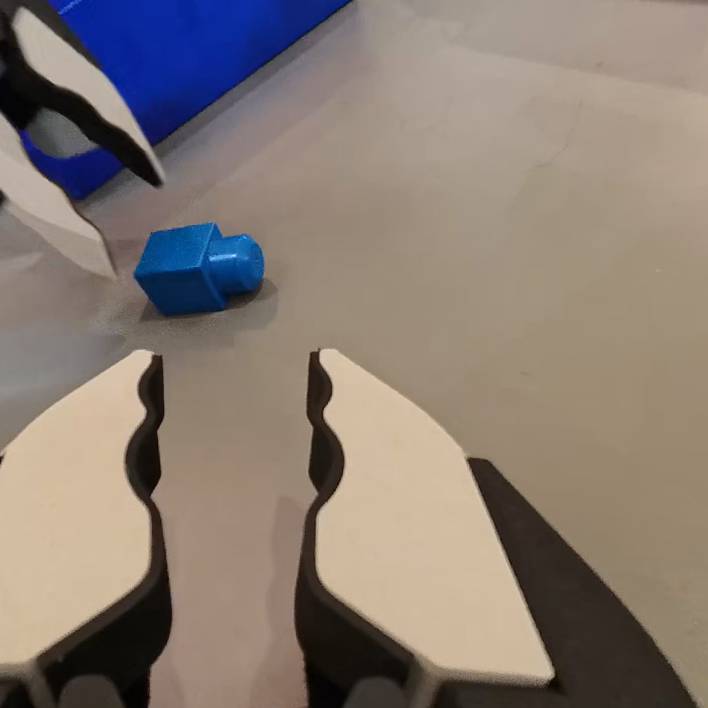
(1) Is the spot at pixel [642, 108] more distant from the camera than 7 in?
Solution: Yes
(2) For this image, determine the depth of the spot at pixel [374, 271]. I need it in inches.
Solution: 11 in
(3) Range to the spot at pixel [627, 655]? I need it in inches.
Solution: 3 in
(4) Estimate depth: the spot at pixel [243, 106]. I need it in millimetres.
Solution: 397 mm
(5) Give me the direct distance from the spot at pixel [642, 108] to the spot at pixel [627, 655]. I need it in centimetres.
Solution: 28 cm
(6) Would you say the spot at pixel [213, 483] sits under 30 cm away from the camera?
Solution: Yes
